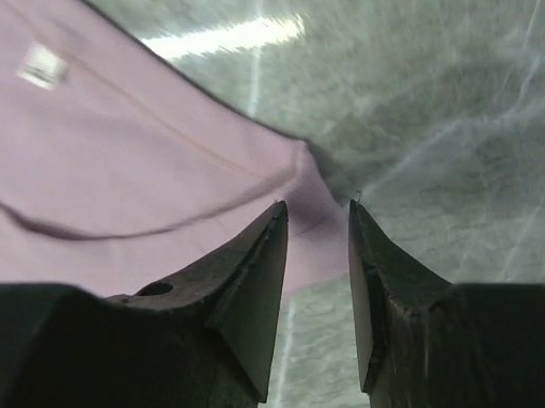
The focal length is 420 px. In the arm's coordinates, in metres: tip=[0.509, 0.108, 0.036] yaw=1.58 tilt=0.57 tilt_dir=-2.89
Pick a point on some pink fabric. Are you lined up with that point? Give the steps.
Pink fabric: at (120, 173)
Going straight down, the gripper lands at: (326, 190)
Error right in the image: about -0.091 m
Error up in the image: about 0.002 m
Image right, in the arm's axes = (cos(yaw), sin(yaw)) = (cos(1.58), sin(1.58)) = (-0.009, 1.000)
Image up, in the arm's axes = (-sin(yaw), cos(yaw)) = (-1.000, -0.009)
Move = error right * image right + error up * image up = -0.091 * (-0.009, 1.000) + 0.002 * (-1.000, -0.009) = (-0.001, -0.091) m
Target = tip + move = (0.509, 0.108) + (-0.001, -0.091) = (0.508, 0.017) m
Length of the move = sqrt((-0.001)^2 + (-0.091)^2) = 0.091 m
Lined up (within 0.02 m)? 0.091 >= 0.02, so no
